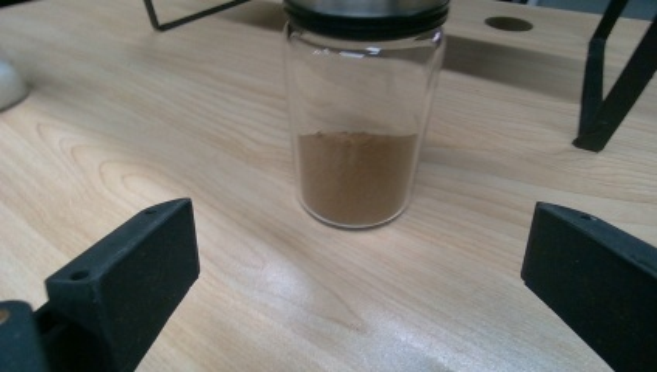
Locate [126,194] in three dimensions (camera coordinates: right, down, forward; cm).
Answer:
(-8.7, 0.3, 14.5)

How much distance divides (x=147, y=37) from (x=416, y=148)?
271mm

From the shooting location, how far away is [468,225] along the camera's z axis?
5.06 inches

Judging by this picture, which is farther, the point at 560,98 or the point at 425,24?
the point at 560,98

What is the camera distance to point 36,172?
0.157 m

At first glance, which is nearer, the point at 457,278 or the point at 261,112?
the point at 457,278

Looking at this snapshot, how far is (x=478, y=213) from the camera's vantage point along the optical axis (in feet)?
0.436

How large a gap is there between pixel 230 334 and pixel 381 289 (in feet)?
0.161

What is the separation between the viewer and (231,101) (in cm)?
20.1

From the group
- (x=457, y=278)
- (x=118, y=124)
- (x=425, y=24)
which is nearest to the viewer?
(x=425, y=24)

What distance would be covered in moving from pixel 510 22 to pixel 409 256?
0.891 feet

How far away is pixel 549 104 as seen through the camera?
0.191 metres

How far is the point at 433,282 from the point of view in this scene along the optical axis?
0.111 metres

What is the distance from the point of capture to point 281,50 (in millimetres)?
253

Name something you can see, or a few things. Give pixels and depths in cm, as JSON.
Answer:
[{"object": "brown-powder jar", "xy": [360, 132], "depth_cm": 10.0}]

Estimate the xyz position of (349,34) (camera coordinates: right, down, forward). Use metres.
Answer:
(0.005, -0.037, 0.082)

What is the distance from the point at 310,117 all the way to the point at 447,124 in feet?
0.338

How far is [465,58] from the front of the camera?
237 mm
